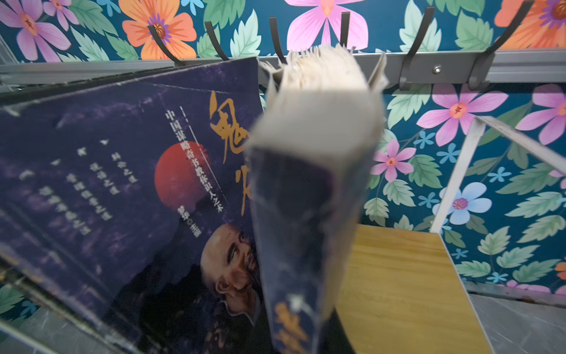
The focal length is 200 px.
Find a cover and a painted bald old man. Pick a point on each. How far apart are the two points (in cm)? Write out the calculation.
Cover: at (126, 229), depth ≈ 8.7 cm
Painted bald old man: at (228, 263), depth ≈ 14.1 cm
Offset in the image plane ≈ 4.6 cm
Depth offset = 14.1 − 8.7 = 5.4 cm
Total distance = √(offset in the image plane² + depth offset²) = √(4.6² + 5.4²) = 7.1 cm
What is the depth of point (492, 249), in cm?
39.0
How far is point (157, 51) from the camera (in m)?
0.32
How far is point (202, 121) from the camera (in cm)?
12.0
